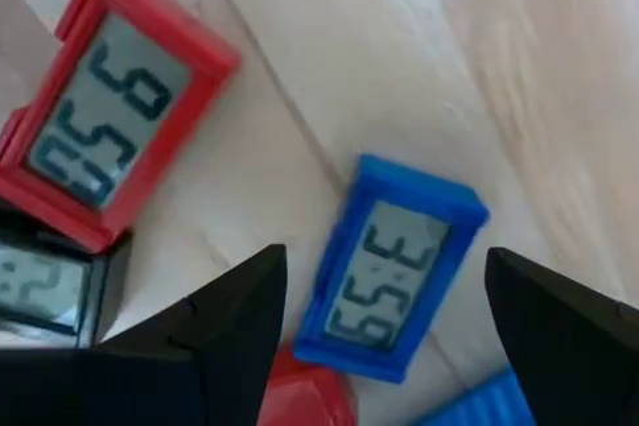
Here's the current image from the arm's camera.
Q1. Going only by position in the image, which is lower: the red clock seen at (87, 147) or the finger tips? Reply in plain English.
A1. The finger tips are lower in the image.

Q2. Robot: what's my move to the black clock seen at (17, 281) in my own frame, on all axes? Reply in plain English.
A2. I'd say 10.4 centimetres to the left, 1.1 centimetres down and 0.7 centimetres forward.

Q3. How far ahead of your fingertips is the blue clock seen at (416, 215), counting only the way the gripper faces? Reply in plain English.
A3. Still 0.8 centimetres.

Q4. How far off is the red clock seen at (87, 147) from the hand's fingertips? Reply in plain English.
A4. Something like 8.1 centimetres.

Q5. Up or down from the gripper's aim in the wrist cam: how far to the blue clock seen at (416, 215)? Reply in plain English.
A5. About 1.0 centimetres up.

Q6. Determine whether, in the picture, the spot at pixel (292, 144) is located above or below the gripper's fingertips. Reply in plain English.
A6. In the picture, the spot at pixel (292, 144) is above the gripper's fingertips.

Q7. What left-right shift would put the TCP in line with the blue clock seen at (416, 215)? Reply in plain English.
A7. Around 0.7 centimetres to the right.

